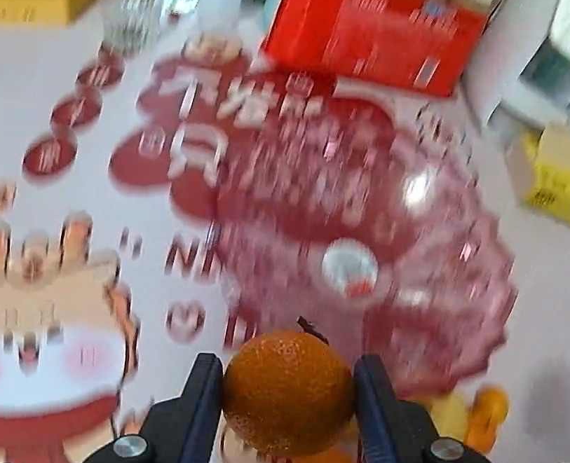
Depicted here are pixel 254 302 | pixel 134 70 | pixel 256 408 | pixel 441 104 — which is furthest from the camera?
pixel 441 104

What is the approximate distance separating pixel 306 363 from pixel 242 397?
0.019m

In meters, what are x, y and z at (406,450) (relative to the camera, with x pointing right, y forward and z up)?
(0.024, 0.074, -0.042)

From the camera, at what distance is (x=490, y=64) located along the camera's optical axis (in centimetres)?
54.5

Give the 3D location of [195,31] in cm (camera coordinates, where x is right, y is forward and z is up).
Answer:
(-12.4, 55.3, 28.3)

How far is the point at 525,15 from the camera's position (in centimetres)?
46.5

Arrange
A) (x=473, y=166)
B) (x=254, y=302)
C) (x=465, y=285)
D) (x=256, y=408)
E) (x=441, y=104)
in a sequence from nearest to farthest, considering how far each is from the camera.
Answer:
(x=256, y=408), (x=254, y=302), (x=465, y=285), (x=473, y=166), (x=441, y=104)

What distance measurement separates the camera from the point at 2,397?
254 mm

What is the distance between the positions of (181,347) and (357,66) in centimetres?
42.1

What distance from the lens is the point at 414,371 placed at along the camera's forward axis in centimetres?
29.8

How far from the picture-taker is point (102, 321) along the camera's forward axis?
0.311 metres

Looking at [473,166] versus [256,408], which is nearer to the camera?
[256,408]

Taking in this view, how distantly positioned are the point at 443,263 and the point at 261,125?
0.245 metres

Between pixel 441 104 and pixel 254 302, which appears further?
pixel 441 104

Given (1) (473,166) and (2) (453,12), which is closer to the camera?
(2) (453,12)

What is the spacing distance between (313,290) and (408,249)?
0.117m

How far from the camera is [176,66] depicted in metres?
0.499

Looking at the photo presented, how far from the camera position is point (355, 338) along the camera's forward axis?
0.358 metres

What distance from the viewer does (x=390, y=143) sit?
42.6cm

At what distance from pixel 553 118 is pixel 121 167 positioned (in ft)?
1.816

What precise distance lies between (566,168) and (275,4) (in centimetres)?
46.0

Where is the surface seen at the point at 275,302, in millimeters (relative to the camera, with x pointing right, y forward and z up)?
(-7, 319, -53)

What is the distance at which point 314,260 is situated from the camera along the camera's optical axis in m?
0.391
